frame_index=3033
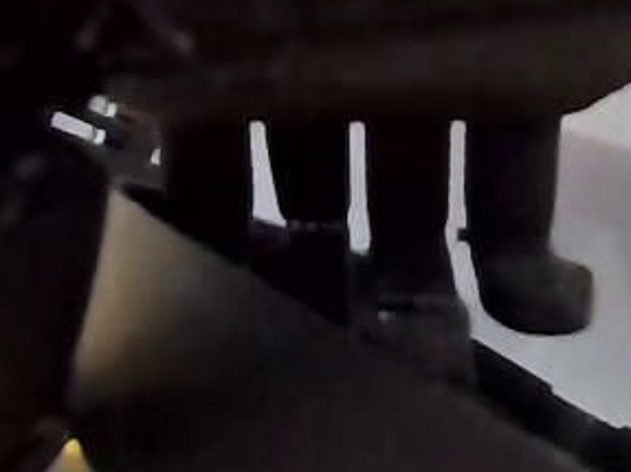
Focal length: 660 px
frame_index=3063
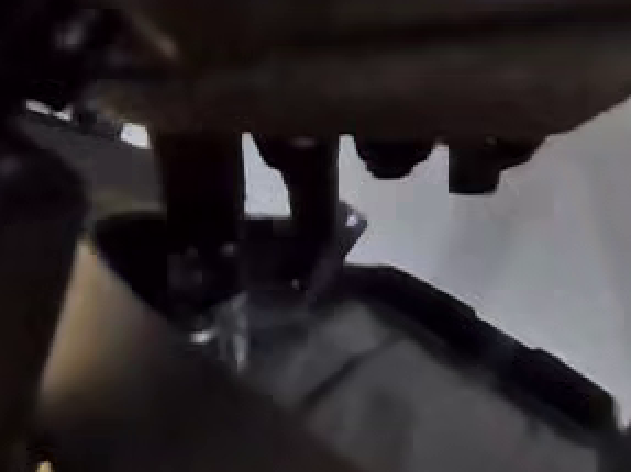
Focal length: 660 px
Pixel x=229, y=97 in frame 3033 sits 0.073 metres from the camera.
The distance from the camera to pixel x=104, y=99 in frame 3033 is 0.071 metres.
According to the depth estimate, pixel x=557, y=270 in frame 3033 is 0.146 metres from the camera.
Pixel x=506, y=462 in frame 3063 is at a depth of 0.178 metres.
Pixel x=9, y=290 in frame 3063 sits 0.063 metres from the camera.
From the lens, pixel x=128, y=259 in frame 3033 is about 0.084 metres away.
